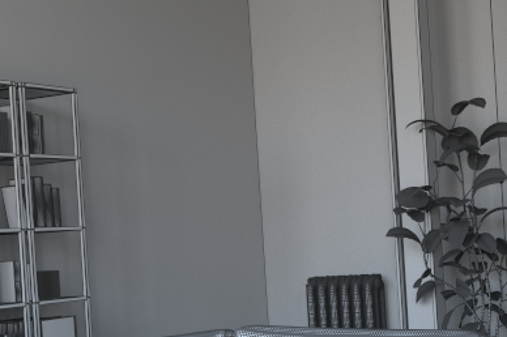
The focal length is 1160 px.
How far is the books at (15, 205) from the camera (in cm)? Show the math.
Endpoints: (34, 177), (34, 226)
True size: about 29.3 cm
Size in pixels = 226 - 177 = 49 px
Depth = focal length * true size / size in pixels = 1160 * 29.3 / 49 = 693.6 cm
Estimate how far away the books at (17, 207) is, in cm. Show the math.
Endpoints: (11, 184), (20, 227)
True size: about 25.6 cm
Size in pixels = sqrt((20 - 11)^2 + (227 - 184)^2) = 44 px
Depth = focal length * true size / size in pixels = 1160 * 25.6 / 44 = 674.9 cm
